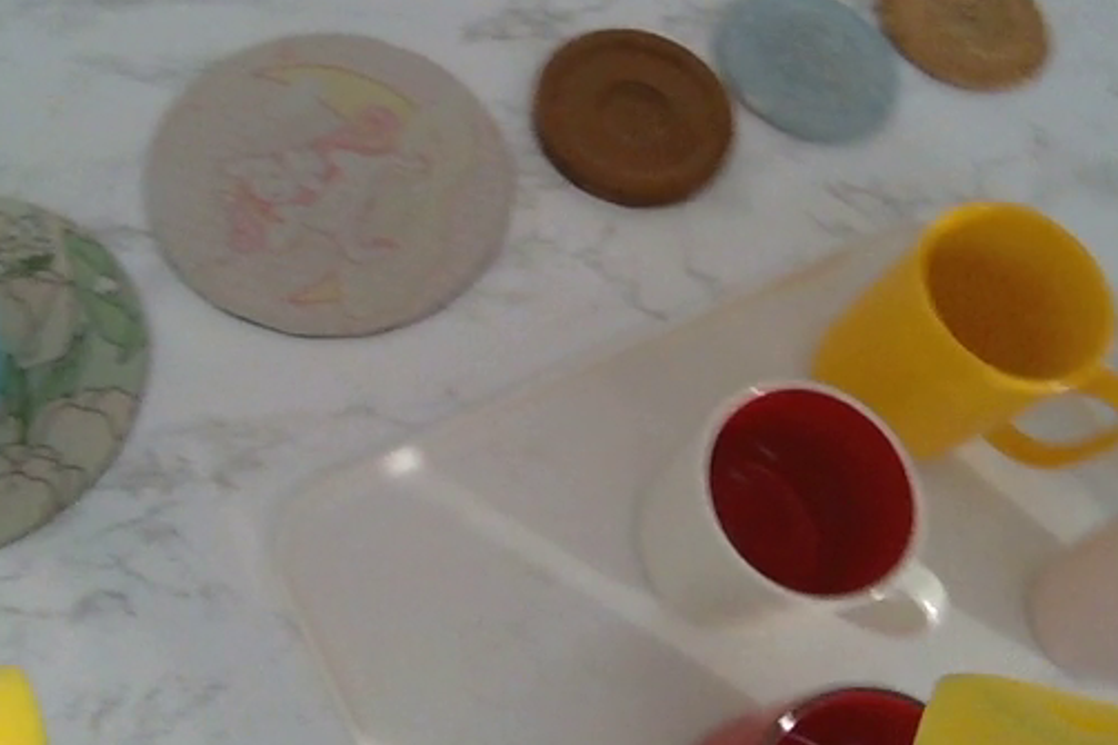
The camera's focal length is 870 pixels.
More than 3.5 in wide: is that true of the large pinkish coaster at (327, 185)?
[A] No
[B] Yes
B
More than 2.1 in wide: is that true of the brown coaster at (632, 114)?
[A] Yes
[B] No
A
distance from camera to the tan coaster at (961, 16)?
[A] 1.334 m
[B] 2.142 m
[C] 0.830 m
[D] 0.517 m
D
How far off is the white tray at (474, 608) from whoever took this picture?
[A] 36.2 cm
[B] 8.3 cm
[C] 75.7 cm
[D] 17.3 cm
A
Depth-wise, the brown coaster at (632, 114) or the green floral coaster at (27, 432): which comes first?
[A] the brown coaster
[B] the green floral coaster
B
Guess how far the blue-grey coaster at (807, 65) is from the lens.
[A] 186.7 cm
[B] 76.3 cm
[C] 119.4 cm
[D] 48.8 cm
D
